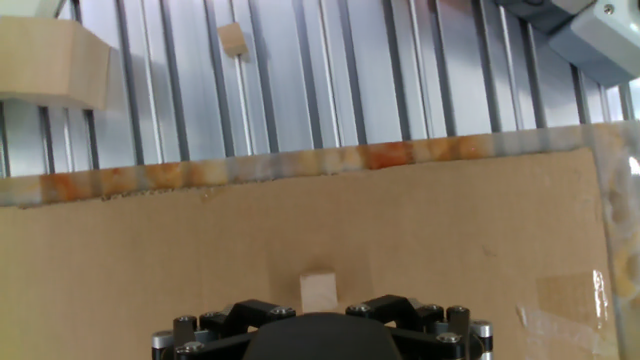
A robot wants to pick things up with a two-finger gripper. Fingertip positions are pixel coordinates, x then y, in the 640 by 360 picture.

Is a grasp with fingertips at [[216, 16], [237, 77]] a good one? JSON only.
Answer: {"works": true}

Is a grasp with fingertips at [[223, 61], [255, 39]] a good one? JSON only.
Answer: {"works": true}

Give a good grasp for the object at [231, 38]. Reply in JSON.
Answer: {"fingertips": [[213, 51], [257, 37]]}

